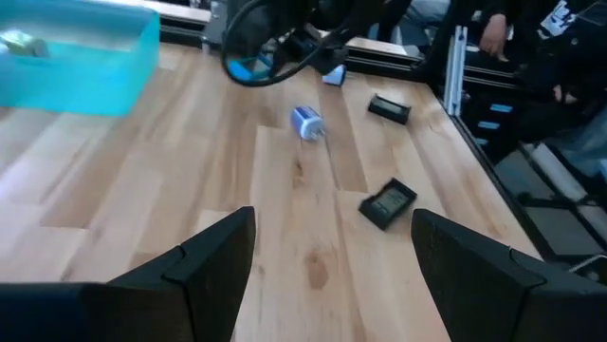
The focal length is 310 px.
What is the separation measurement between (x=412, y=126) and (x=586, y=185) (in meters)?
1.786

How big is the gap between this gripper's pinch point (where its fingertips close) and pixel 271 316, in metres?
0.157

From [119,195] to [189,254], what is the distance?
259 millimetres

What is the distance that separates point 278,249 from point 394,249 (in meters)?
0.114

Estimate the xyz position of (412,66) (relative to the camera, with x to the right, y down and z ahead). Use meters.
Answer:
(0.203, -0.203, 0.584)

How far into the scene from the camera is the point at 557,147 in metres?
1.731

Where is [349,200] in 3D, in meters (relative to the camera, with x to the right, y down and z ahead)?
(0.048, 0.030, 0.335)

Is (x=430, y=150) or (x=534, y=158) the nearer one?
(x=430, y=150)

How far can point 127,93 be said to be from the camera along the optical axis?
1.165 feet

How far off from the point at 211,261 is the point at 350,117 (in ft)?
1.341

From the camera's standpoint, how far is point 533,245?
0.339 m

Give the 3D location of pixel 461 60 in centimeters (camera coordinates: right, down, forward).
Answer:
(26.2, -19.0, 51.3)

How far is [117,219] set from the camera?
266 millimetres

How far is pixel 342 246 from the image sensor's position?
0.291 m

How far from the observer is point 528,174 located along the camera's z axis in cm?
173.1

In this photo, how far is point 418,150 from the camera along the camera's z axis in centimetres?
42.7

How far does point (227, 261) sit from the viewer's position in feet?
0.257

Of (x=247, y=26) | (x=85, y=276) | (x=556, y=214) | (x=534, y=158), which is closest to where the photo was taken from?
(x=85, y=276)

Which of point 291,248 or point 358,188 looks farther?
point 358,188

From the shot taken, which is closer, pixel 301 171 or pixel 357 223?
pixel 357 223

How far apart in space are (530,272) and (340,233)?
0.796ft

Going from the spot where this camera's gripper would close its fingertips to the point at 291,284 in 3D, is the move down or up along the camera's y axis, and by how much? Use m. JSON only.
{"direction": "down", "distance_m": 0.073}

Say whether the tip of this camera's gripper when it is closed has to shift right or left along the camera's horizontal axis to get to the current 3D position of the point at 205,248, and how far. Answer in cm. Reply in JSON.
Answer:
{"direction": "left", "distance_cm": 3.4}

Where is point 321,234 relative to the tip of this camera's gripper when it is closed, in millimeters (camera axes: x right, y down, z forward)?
(6, 39, 188)

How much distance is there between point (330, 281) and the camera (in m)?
0.263

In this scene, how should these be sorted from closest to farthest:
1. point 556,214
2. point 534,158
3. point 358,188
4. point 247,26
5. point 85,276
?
point 85,276, point 247,26, point 358,188, point 556,214, point 534,158

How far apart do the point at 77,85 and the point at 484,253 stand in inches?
15.97
